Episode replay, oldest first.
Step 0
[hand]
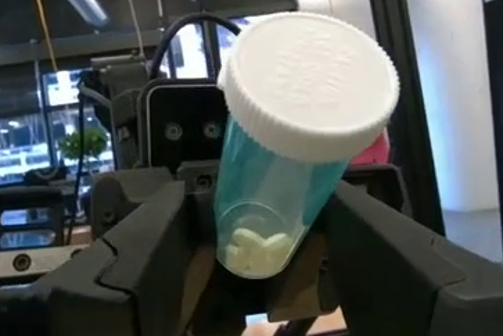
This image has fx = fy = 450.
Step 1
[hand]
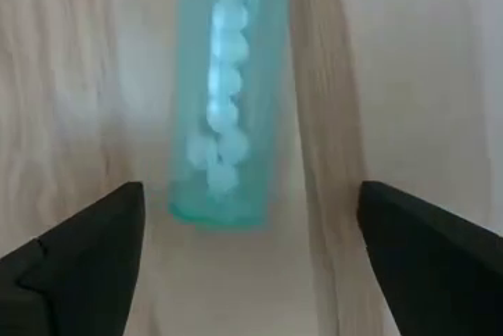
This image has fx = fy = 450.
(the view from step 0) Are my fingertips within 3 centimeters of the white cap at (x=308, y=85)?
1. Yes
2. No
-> 2
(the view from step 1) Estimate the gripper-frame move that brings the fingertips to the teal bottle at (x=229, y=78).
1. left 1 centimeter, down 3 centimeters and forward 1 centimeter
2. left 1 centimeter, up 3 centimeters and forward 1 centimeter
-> 2
